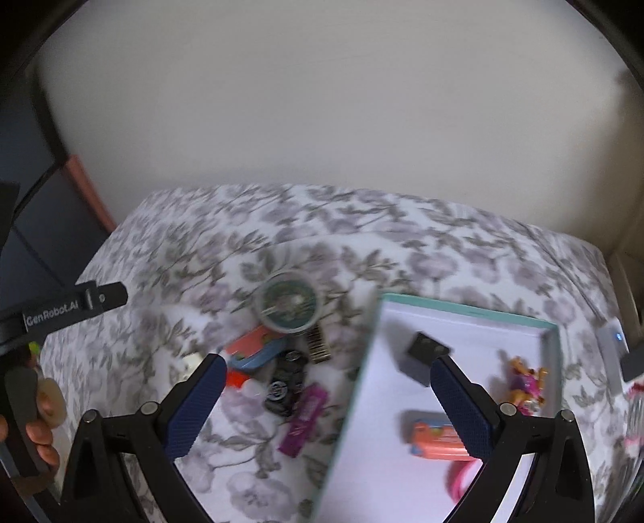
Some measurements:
(1) Range to the spot at (469, 469)? I need it in inches. Return JSON.
Solution: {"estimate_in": 6.3}
(2) Quick one: the spot at (283, 361) nearer the lens than the spot at (401, 434)? Return JSON.
Solution: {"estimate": false}
(3) The spot at (194, 326) closer than 5in to the lens? Return JSON.
Solution: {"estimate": false}
(4) What distance is the spot at (192, 153) from the camera at? I need it in inches. Return JSON.
Solution: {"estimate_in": 20.2}
(5) Tell me the distance from the viewpoint to the spot at (284, 456). I need it in inches. Return JSON.
Solution: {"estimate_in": 8.0}
